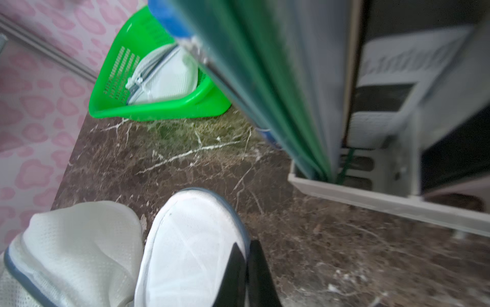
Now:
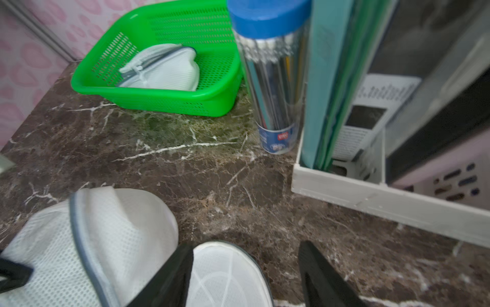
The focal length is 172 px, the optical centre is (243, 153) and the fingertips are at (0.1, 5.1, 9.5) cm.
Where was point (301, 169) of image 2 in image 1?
[296, 181]
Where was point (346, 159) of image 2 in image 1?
[372, 147]
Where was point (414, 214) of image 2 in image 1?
[477, 227]
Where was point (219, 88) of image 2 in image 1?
[207, 85]
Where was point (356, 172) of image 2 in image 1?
[388, 164]
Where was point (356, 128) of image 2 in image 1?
[373, 112]
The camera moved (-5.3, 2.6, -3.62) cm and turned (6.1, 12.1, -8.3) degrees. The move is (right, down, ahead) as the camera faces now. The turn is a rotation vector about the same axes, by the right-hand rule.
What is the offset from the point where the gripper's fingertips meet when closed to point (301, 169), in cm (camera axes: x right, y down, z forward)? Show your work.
Same point in image 1: (296, 181)
Lens distortion: small
Without the rotation = (296, 181) rotated by (-6.1, -12.1, 8.3) degrees = (253, 203)
Parallax in x = 253 − 301 = -48 px
Pixels from centre = 253 − 243 = 10 px
Depth = (focal length × move right − pixels from centre × move ahead) ÷ parallax = (172 × (-5.3) − 10 × (-3.62)) ÷ (-48) = (-911.6 − (-36.2)) ÷ (-48) = -875.4 ÷ (-48) = 18.2 cm
Right of the camera = (x − centre x) × depth ÷ focal length = (301 − 243) × 18.2 ÷ 172 = 6.1 cm
Down from the camera = (y − centre y) × depth ÷ focal length = (169 − 153) × 18.2 ÷ 172 = 1.7 cm
From the fingertips = (right, down, depth) − fingertips = (6.1, 1.7, 18.2) − (0.1, 5.1, 9.5) = (6.0, -3.4, 8.7) cm
Between the fingers? no
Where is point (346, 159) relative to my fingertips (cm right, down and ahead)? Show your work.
Same point in image 1: (372, 147)
Lens distortion: small
Without the rotation = (372, 147) rotated by (-6.1, -12.1, 8.3) degrees = (321, 179)
Parallax in x = 321 − 346 = -25 px
Pixels from centre = 321 − 243 = 78 px
Depth = (focal length × move right − pixels from centre × move ahead) ÷ parallax = (172 × (-5.3) − 78 × (-3.62)) ÷ (-25) = (-911.6 − (-282.36)) ÷ (-25) = -629.24 ÷ (-25) = 25.2 cm
Right of the camera = (x − centre x) × depth ÷ focal length = (346 − 243) × 25.2 ÷ 172 = 15.1 cm
Down from the camera = (y − centre y) × depth ÷ focal length = (159 − 153) × 25.2 ÷ 172 = 0.9 cm
From the fingertips = (right, down, depth) − fingertips = (15.1, 0.9, 25.2) − (0.1, 5.1, 9.5) = (15.0, -4.2, 15.7) cm
Between the fingers? no
